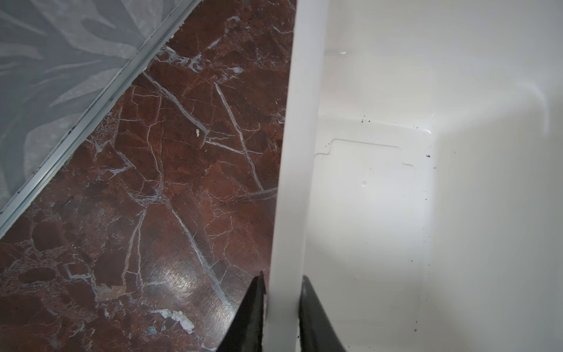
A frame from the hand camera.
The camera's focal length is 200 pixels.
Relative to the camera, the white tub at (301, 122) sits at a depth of 79 millimeters.
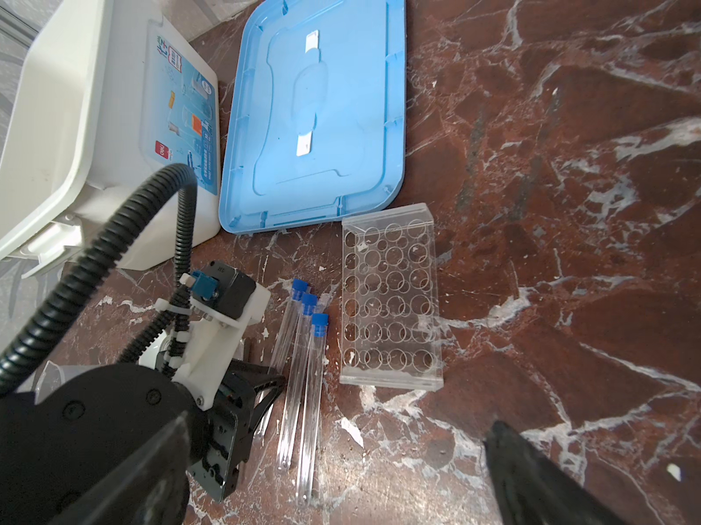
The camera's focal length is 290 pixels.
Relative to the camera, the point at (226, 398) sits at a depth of 203 millimeters.
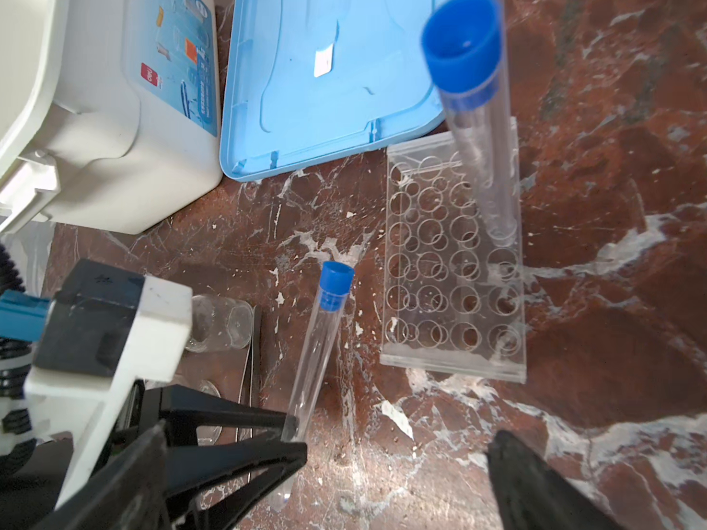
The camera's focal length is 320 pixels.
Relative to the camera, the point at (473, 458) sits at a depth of 201 millimeters.
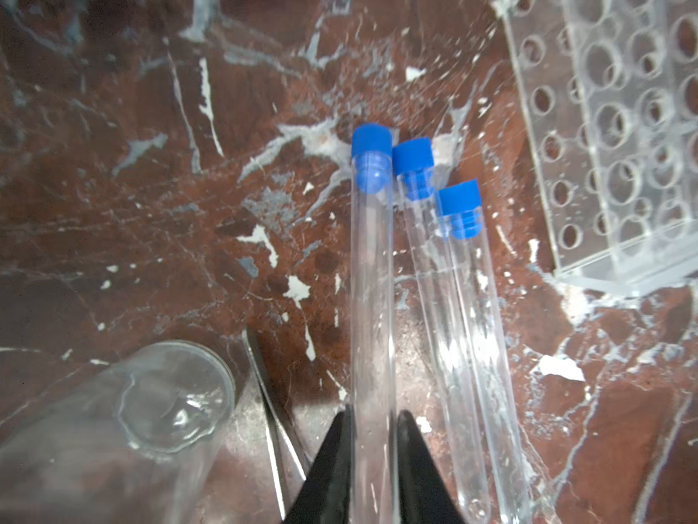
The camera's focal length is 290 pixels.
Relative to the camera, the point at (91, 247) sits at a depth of 113 millimeters.
